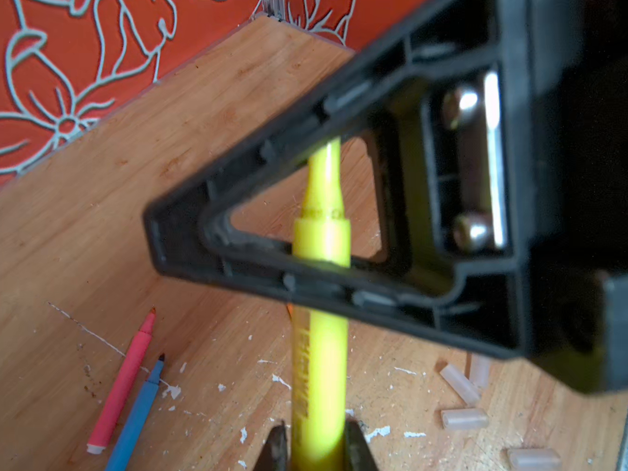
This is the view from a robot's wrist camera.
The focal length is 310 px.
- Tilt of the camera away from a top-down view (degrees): 34 deg
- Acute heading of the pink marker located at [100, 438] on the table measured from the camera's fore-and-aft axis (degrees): 9 deg
